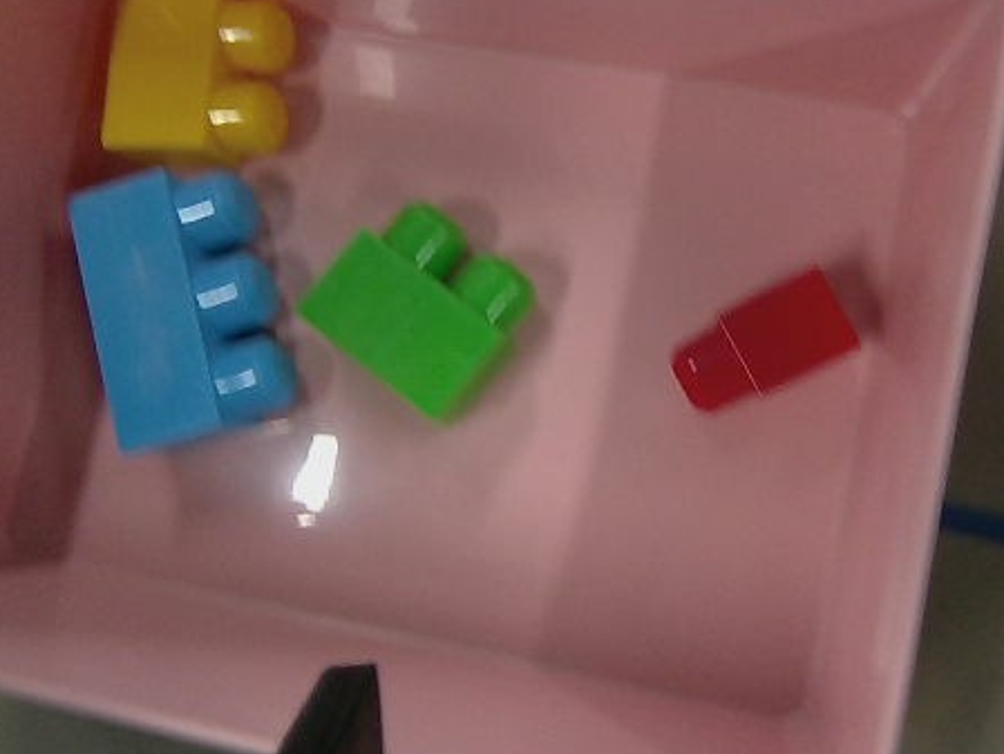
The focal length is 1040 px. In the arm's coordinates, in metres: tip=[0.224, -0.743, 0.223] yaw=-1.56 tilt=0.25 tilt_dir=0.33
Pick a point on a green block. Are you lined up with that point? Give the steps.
Green block: at (428, 323)
Going straight down, the gripper lands at: (700, 542)
Offset right in the picture: about -0.094 m
Offset up in the picture: about 0.081 m
Picture right, in the arm's axes = (cos(yaw), sin(yaw)) = (cos(-1.56), sin(-1.56)) = (0.011, -1.000)
Picture up, in the arm's axes = (-sin(yaw), cos(yaw)) = (1.000, 0.011)
Move = offset right * picture right + offset up * picture up = -0.094 * (0.011, -1.000) + 0.081 * (1.000, 0.011) = (0.080, 0.095) m
New position = tip + move = (0.224, -0.743) + (0.080, 0.095) = (0.304, -0.648) m
Length of the move = sqrt(0.080^2 + 0.095^2) = 0.124 m
Lined up (within 0.02 m)? 0.124 >= 0.02, so no
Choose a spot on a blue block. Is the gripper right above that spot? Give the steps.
Blue block: at (180, 298)
Going straight down, the gripper lands at: (700, 542)
Offset right in the picture: about -0.181 m
Offset up in the picture: about 0.091 m
Picture right, in the arm's axes = (cos(yaw), sin(yaw)) = (cos(-1.56), sin(-1.56)) = (0.011, -1.000)
Picture up, in the arm's axes = (-sin(yaw), cos(yaw)) = (1.000, 0.011)
Move = offset right * picture right + offset up * picture up = -0.181 * (0.011, -1.000) + 0.091 * (1.000, 0.011) = (0.089, 0.182) m
New position = tip + move = (0.224, -0.743) + (0.089, 0.182) = (0.313, -0.561) m
Length of the move = sqrt(0.089^2 + 0.182^2) = 0.203 m
Lined up (within 0.02 m)? 0.203 >= 0.02, so no
